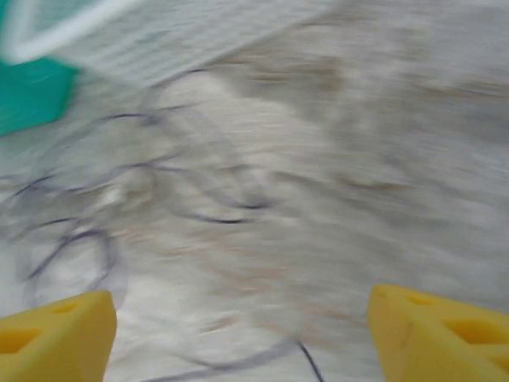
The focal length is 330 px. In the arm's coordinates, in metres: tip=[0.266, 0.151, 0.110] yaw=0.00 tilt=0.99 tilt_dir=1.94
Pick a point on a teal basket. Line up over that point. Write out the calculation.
Teal basket: at (7, 99)
Spot straight below the gripper: (332, 317)
Gap right in the picture ≈ -0.258 m
Gap up in the picture ≈ 0.197 m
Picture right, in the arm's axes = (cos(yaw), sin(yaw)) = (cos(0.00), sin(0.00)) = (1.000, 0.000)
Picture up, in the arm's axes = (-sin(yaw), cos(yaw)) = (0.000, 1.000)
Move = gap right · picture right + gap up · picture up = -0.258 · (1.000, 0.000) + 0.197 · (0.000, 1.000) = (-0.258, 0.197) m
New position = tip + move = (0.266, 0.151) + (-0.258, 0.197) = (0.008, 0.348) m
Distance to move = √((-0.258)² + 0.197²) = 0.325 m
Lined up to begin with (within 0.02 m)? 0.325 ≥ 0.02, so no
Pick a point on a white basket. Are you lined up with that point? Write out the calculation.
White basket: at (137, 27)
Spot straight below the gripper: (332, 317)
Gap right in the picture ≈ -0.080 m
Gap up in the picture ≈ 0.174 m
Picture right, in the arm's axes = (cos(yaw), sin(yaw)) = (cos(0.00), sin(0.00)) = (1.000, 0.000)
Picture up, in the arm's axes = (-sin(yaw), cos(yaw)) = (0.000, 1.000)
Move = gap right · picture right + gap up · picture up = -0.080 · (1.000, 0.000) + 0.174 · (0.000, 1.000) = (-0.080, 0.174) m
New position = tip + move = (0.266, 0.151) + (-0.080, 0.174) = (0.186, 0.325) m
Distance to move = √((-0.080)² + 0.174²) = 0.192 m
Lined up (within 0.02 m)? 0.192 ≥ 0.02, so no
